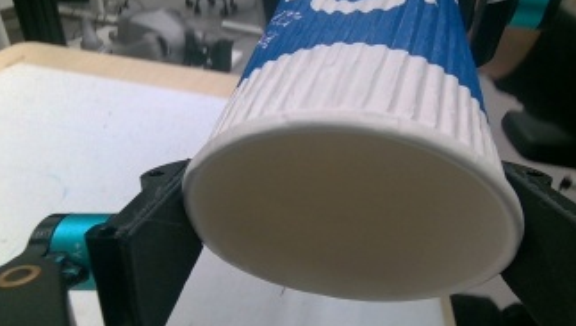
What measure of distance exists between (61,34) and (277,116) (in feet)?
4.64

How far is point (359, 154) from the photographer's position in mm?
70

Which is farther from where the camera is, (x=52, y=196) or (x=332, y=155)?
(x=52, y=196)

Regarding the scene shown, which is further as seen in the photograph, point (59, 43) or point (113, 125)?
point (59, 43)

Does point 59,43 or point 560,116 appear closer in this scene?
point 560,116

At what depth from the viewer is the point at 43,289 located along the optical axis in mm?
62

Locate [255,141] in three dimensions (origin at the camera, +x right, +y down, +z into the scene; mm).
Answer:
(-6, -4, 72)

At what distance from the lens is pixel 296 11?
101 mm

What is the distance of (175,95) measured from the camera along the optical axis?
0.49 metres

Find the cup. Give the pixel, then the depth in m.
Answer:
(355, 98), 0.069 m

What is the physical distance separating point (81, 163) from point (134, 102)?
0.12 m

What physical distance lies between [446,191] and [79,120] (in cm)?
42.7

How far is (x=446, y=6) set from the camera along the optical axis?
0.332 ft

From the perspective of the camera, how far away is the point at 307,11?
9.8cm

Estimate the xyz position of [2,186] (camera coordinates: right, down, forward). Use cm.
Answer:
(-23.1, 1.9, 32.2)

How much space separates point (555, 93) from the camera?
30.6 centimetres

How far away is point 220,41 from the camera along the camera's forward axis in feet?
6.15

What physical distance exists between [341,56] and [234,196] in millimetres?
37
